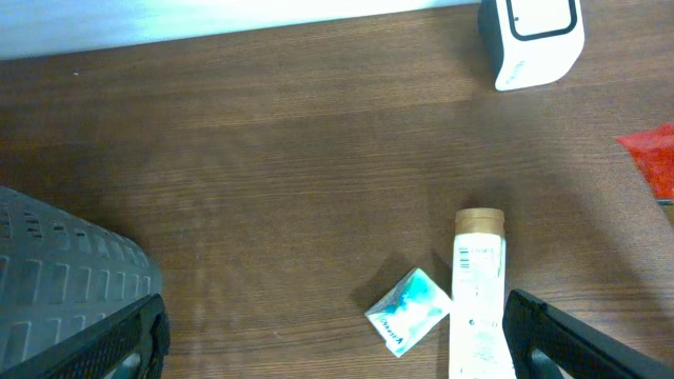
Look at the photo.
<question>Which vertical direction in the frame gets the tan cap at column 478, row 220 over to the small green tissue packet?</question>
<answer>down</answer>
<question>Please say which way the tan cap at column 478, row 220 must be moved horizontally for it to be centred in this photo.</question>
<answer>left</answer>
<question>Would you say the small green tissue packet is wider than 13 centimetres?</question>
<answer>No.</answer>
